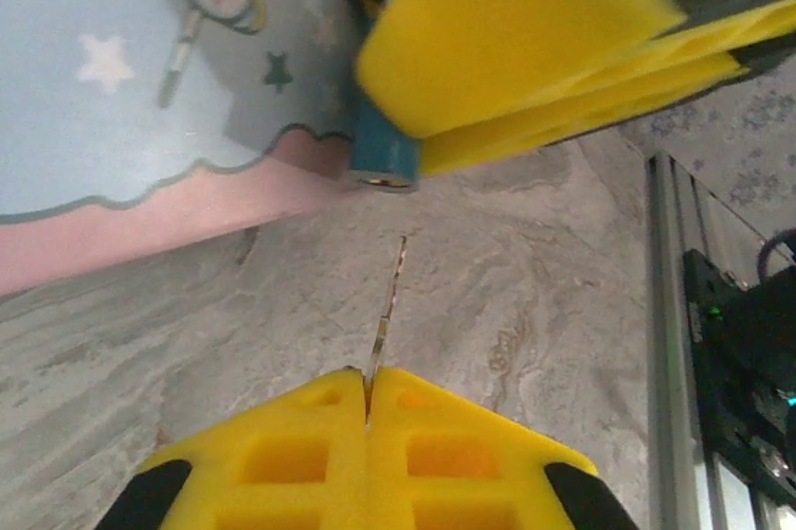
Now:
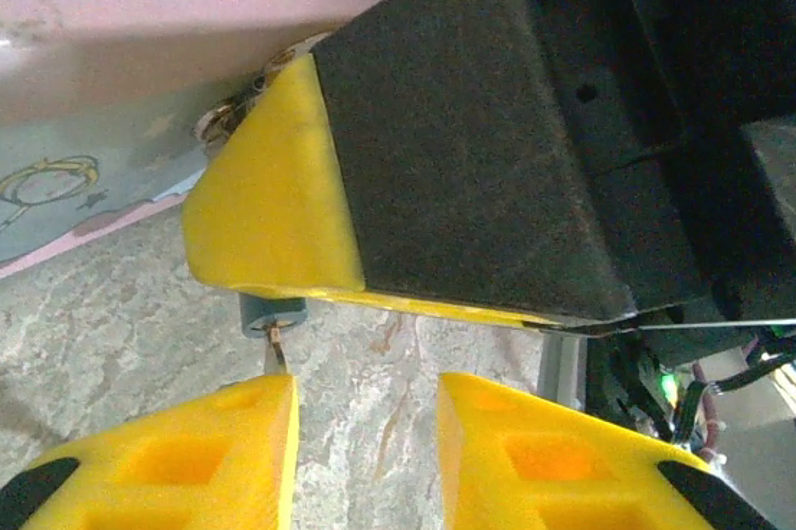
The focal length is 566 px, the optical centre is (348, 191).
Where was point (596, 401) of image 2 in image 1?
[716, 439]
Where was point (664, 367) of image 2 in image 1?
[783, 392]
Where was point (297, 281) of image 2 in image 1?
moved
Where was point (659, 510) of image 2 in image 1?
on the gripper
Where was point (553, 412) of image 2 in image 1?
on the gripper
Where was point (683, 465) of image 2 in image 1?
on the gripper
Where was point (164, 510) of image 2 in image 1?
on the gripper
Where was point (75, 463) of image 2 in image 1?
on the gripper
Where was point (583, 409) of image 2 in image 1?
[703, 448]
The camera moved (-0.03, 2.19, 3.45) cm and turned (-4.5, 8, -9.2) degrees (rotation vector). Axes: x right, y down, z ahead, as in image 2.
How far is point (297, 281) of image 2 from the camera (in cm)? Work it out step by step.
In image 1: it moved, so can't triangulate
Depth by eye ~ 7.7 cm
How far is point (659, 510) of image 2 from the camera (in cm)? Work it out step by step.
In image 1: it moves with the camera, so can't triangulate
Depth by eye ~ 5.6 cm
